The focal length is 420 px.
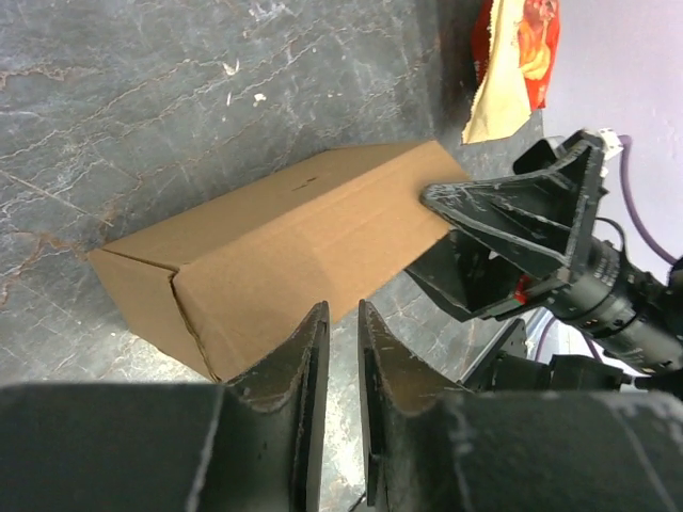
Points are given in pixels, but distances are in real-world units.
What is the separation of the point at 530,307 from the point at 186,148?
224mm

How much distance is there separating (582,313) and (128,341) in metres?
0.272

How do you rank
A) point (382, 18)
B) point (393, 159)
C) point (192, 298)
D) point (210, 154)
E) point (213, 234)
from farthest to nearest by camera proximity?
point (382, 18) > point (210, 154) > point (393, 159) > point (213, 234) > point (192, 298)

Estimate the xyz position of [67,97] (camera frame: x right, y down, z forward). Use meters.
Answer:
(-0.133, -0.075, 0.196)

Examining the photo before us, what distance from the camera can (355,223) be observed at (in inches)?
7.68

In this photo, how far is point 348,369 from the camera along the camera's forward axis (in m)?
0.356

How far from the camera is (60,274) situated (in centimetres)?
20.0

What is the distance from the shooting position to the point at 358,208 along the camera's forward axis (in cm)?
19.9

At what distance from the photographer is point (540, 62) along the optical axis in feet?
1.647

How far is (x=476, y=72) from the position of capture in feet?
1.536

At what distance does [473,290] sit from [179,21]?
243mm

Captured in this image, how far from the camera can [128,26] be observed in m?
0.212

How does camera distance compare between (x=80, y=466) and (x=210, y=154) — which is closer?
(x=80, y=466)

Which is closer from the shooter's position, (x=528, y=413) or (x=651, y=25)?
(x=528, y=413)

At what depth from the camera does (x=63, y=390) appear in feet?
0.111

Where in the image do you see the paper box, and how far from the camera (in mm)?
(288, 235), 171 mm

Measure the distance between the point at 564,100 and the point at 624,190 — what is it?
16.3 centimetres

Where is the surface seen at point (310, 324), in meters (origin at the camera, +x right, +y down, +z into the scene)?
(-0.011, 0.019, 0.118)
